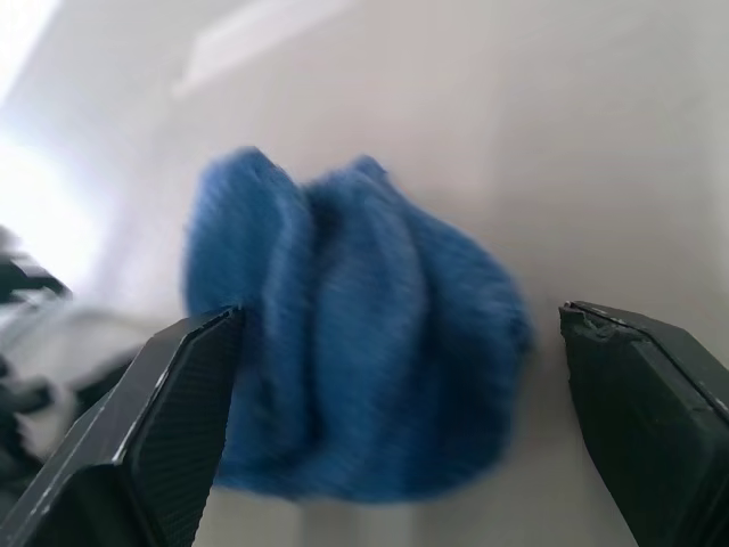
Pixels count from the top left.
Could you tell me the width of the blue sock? about 2.3 inches
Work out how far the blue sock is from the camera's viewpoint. about 3.3 inches
